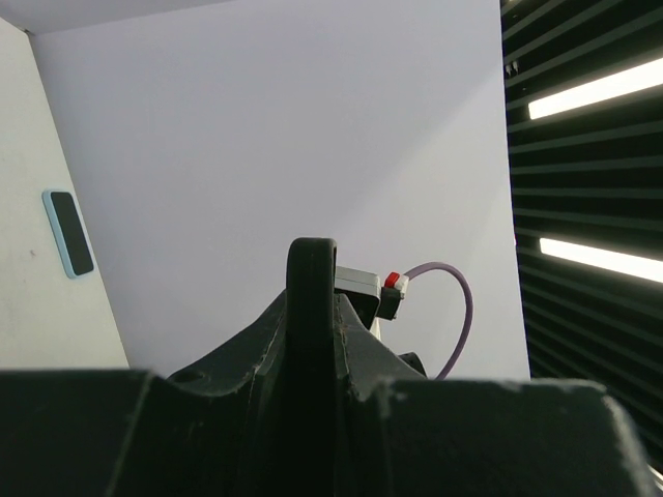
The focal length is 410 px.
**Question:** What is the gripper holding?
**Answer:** Nothing that can be seen

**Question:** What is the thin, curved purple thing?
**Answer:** Cable

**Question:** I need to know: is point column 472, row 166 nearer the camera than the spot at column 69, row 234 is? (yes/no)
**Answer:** No.

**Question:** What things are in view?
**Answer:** A dark gripper, a flat black rectangle with a light blue edge on a pale surface, a white and black device with a red part and a purple cable, a plain pale wall, and a dark slatted ceiling with bright lights.

